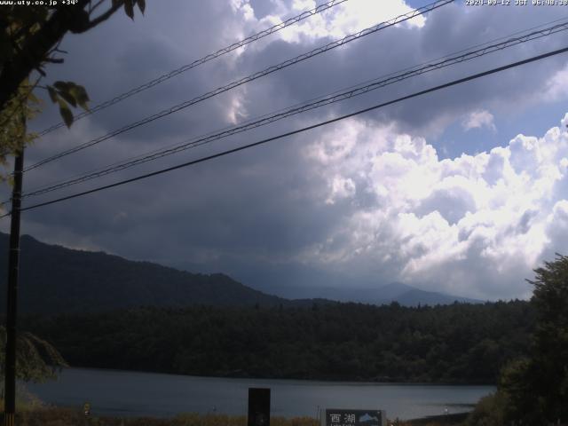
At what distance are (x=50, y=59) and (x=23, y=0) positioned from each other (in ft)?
1.38

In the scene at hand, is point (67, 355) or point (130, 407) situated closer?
point (130, 407)

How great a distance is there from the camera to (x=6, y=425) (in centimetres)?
1703

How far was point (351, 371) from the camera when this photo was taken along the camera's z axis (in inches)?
2714

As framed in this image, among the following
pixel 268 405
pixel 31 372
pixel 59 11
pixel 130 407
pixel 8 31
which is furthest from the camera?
pixel 130 407

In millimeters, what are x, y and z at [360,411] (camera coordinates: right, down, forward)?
(1469, 3797, 13156)

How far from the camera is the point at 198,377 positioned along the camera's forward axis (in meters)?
74.2

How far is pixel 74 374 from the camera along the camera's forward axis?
224ft

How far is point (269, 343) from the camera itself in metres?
74.2

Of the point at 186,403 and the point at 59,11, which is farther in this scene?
the point at 186,403

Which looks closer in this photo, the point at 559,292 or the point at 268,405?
the point at 268,405

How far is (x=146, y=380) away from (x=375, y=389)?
70.1 feet

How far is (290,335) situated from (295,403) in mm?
33870

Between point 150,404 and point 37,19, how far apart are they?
39.6 metres

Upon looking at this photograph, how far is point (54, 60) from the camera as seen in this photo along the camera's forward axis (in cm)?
484

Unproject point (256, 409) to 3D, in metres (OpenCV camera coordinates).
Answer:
(-0.54, 3.89, 13.61)

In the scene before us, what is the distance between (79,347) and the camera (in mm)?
68812

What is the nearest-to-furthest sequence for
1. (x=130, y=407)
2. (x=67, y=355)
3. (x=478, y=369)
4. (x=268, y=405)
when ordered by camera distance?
(x=268, y=405)
(x=130, y=407)
(x=478, y=369)
(x=67, y=355)

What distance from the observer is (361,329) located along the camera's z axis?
7344cm

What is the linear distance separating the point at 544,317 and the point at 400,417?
1129 centimetres

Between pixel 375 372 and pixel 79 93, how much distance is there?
65179 mm

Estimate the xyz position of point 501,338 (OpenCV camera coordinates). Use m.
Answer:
(16.55, 9.54, 52.22)

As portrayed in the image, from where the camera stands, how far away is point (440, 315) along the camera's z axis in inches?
2653
